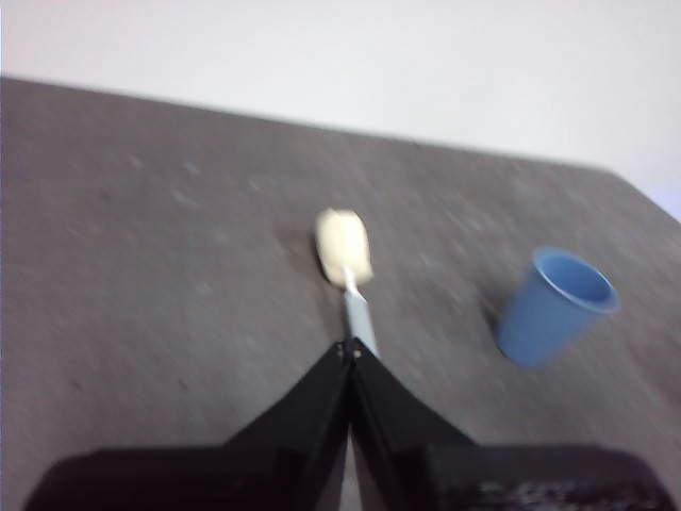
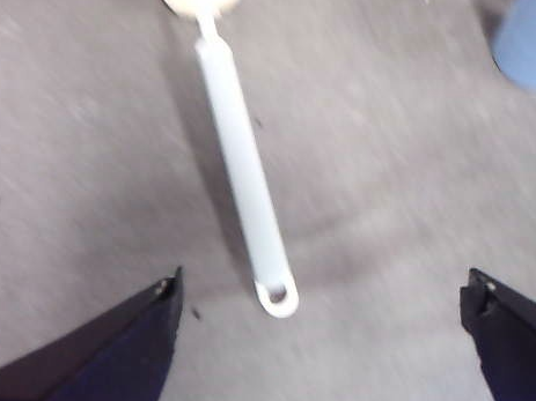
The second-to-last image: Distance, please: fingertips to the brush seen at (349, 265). 36.5 cm
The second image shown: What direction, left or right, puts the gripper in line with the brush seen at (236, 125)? left
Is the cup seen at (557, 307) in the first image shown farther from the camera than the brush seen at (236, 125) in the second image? yes
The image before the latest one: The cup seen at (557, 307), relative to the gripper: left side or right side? right
